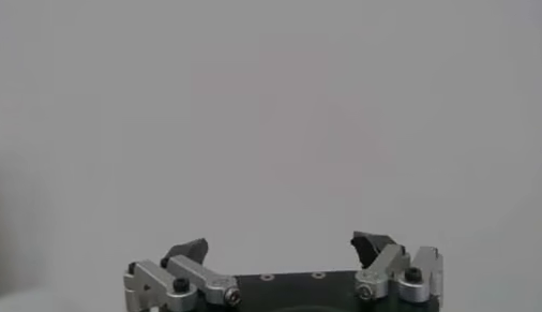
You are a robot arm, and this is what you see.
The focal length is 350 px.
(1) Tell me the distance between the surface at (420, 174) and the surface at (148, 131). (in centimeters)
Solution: 36.3
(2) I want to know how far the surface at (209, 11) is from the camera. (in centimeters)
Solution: 42.3
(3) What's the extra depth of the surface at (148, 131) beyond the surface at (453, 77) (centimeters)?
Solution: 22.2
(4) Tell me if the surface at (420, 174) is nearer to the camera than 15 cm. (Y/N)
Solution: N
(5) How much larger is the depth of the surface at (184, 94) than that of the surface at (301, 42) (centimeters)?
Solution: 10.1
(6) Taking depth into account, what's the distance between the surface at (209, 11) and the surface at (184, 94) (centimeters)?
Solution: 10.5
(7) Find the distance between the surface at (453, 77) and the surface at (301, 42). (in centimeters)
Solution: 14.3
